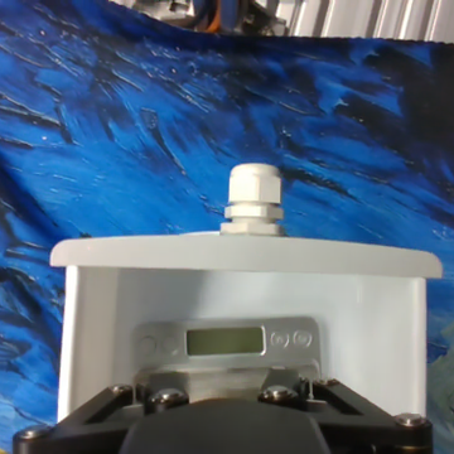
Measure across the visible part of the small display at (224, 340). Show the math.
Physical size ≈ 4.1 cm
Opposite edges: (186, 342), (262, 340)
Size in pixels = √((262 - 186)² + (342 - 340)²) = 76 px
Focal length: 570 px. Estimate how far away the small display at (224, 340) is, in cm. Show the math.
Distance = focal length · physical size / size in pixels = 570 · 4.1 / 76 = 30.8 cm
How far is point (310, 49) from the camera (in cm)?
43.7
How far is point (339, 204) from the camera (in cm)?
43.5
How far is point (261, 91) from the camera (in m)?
0.44
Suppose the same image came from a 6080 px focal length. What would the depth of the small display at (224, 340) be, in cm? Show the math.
Distance = focal length · physical size / size in pixels = 6080 · 4.1 / 76 = 328.0 cm
